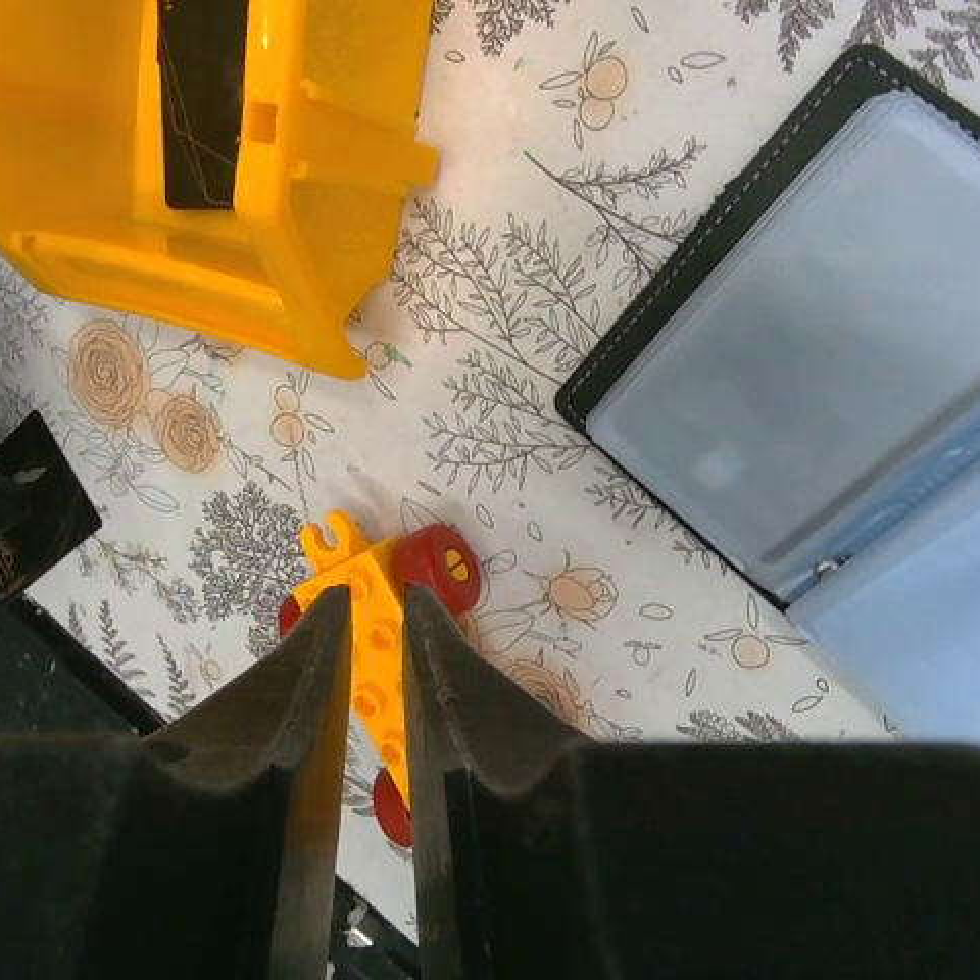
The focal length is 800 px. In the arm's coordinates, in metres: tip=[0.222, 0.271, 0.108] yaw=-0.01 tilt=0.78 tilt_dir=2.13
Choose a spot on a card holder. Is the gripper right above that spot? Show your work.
Card holder: pixel (815, 382)
Where the gripper would land: (532, 501)
Offset right in the image ~ 0.069 m
Offset up in the image ~ 0.038 m
Image right, in the arm's axes = (cos(yaw), sin(yaw)) = (cos(-0.01), sin(-0.01)) = (1.000, -0.010)
Image up, in the arm's axes = (-sin(yaw), cos(yaw)) = (0.010, 1.000)
Move = offset right * image right + offset up * image up = 0.069 * (1.000, -0.010) + 0.038 * (0.010, 1.000) = (0.069, 0.037) m
Goal = tip + move = (0.222, 0.271) + (0.069, 0.037) = (0.291, 0.308) m
Length of the move = sqrt(0.069**2 + 0.037**2) = 0.078 m
Lined up (within 0.02 m)? 0.078 >= 0.02, so no
